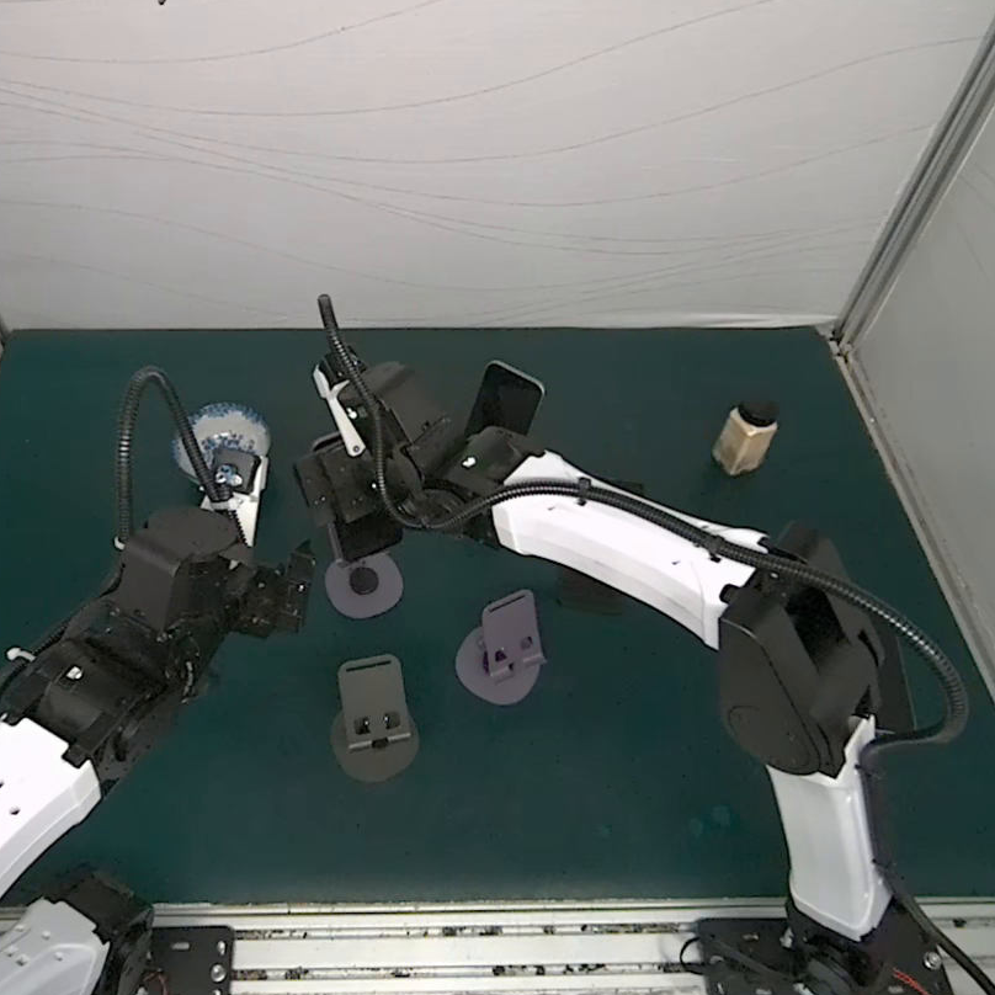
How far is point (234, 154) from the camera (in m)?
1.06
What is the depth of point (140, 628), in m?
0.57
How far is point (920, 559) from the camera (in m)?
1.02
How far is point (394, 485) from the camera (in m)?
0.68
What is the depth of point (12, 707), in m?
0.52
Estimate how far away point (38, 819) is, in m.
0.49
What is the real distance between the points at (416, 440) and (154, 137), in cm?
57.7
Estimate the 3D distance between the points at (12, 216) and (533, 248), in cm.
66.2
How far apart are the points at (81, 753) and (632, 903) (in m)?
0.54
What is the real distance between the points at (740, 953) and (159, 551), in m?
0.60
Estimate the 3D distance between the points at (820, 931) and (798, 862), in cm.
6.6
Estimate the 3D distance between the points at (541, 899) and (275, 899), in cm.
23.4
